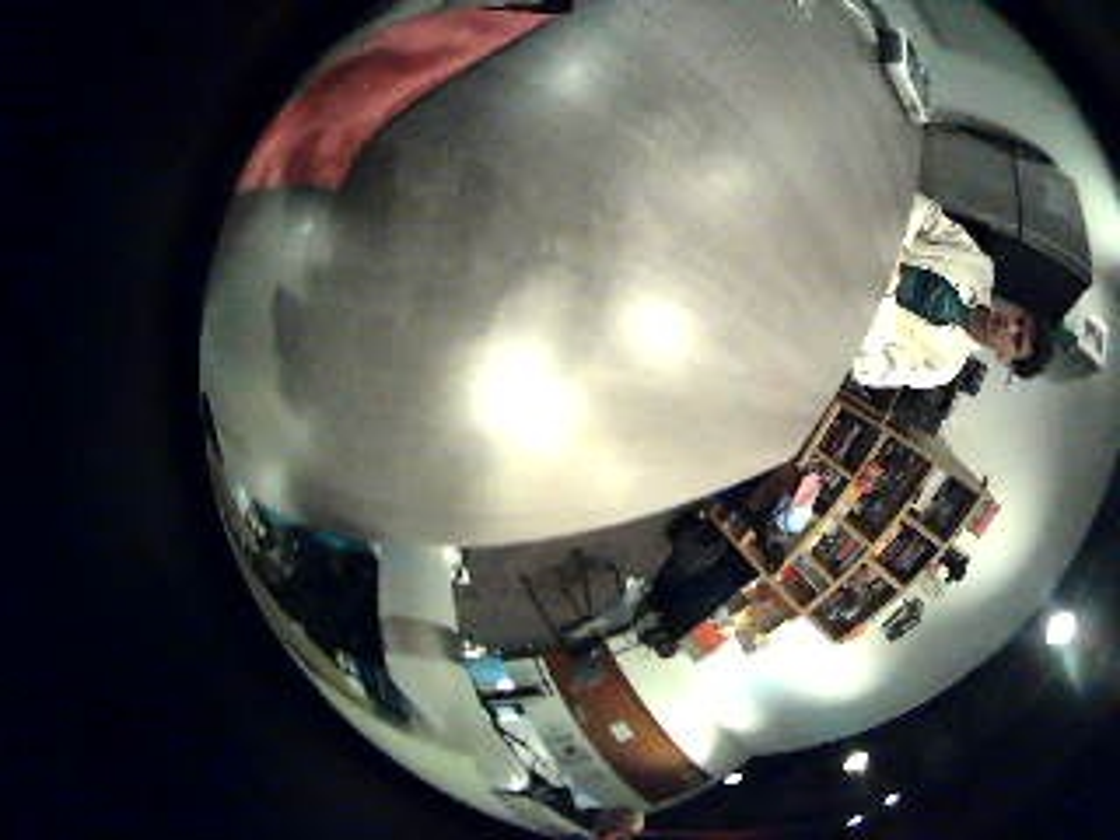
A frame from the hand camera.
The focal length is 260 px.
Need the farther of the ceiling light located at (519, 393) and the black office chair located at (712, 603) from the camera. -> black office chair
